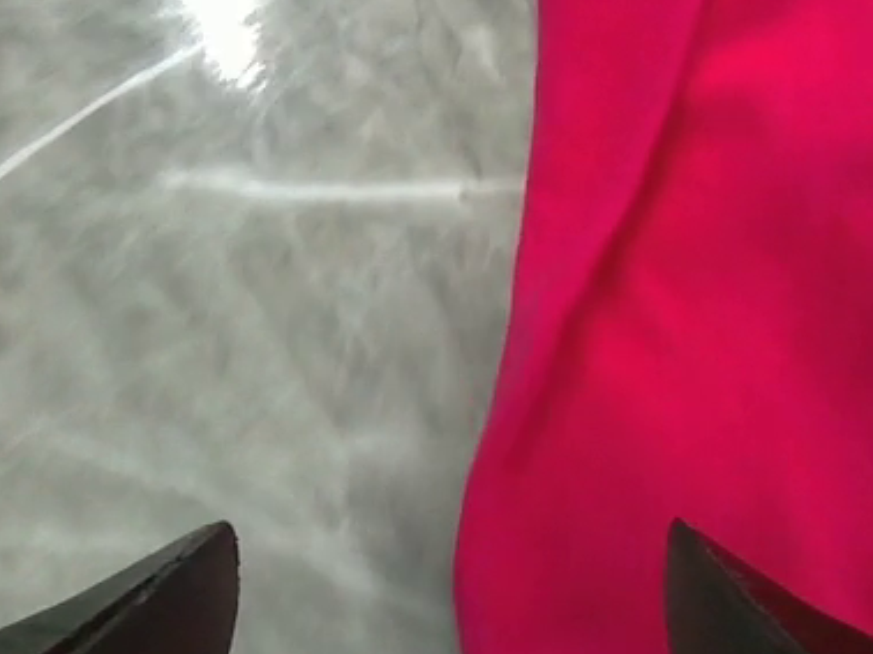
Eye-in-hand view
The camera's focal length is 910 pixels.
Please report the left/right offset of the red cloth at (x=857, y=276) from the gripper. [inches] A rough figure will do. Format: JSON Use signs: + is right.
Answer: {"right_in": 3}
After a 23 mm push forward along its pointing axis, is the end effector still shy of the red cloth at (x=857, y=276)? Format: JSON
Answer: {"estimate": true}
